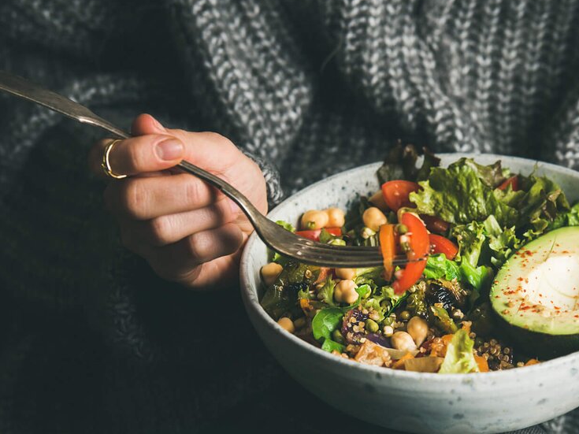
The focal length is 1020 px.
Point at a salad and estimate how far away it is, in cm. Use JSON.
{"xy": [444, 268], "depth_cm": 45.7}
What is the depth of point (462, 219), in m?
0.49
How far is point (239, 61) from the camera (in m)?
0.57
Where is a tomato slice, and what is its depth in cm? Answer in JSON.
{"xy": [414, 253], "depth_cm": 45.1}
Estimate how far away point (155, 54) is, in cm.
62.4
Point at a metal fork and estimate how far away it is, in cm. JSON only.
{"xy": [252, 213], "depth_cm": 44.5}
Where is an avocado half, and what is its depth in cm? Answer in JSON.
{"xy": [570, 289], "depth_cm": 44.9}
